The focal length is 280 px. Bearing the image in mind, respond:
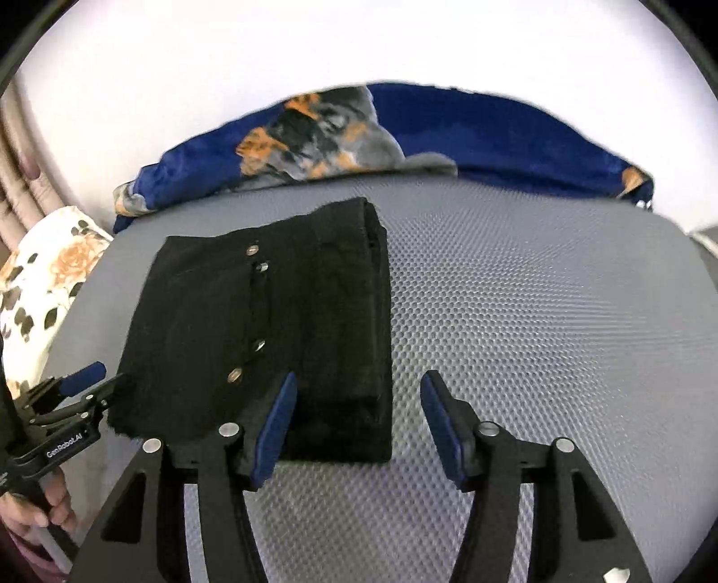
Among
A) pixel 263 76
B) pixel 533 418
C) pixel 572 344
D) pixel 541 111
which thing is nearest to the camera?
pixel 533 418

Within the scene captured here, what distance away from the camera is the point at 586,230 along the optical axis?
233mm

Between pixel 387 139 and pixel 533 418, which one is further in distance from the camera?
pixel 387 139

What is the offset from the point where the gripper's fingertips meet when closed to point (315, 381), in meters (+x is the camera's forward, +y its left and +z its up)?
(0.023, 0.025, -0.007)

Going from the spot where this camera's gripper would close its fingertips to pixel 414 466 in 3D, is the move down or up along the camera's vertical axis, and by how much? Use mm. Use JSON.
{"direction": "down", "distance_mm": 64}

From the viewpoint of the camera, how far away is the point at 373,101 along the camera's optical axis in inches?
10.42

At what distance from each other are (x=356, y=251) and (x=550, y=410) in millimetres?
180

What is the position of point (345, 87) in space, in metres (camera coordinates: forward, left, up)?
(0.271, 0.016, 0.274)

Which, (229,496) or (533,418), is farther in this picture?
(533,418)

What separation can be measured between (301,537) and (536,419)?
172 millimetres

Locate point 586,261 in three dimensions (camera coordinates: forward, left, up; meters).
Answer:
(0.211, -0.236, 0.045)

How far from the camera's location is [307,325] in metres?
0.17

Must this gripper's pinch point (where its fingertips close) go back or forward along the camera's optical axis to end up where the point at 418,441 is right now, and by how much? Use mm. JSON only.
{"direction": "forward", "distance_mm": 28}

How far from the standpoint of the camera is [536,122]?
238mm

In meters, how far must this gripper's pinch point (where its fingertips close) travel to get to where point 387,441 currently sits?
0.06

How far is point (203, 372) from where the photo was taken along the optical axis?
0.563ft

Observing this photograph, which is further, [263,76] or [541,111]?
[263,76]

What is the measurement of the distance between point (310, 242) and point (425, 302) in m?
0.10

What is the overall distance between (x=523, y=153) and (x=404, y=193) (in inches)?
6.43

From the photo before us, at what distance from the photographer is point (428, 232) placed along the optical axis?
262 millimetres

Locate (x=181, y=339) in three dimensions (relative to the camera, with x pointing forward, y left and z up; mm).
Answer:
(191, 143, -29)

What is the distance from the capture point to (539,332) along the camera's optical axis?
18.4 centimetres

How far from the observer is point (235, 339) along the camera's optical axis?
0.18 metres

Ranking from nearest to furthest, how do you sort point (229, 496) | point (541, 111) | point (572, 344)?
point (229, 496), point (572, 344), point (541, 111)

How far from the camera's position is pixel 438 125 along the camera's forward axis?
0.26 m

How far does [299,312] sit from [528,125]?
34.3 cm

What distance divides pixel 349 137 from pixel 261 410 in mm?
315
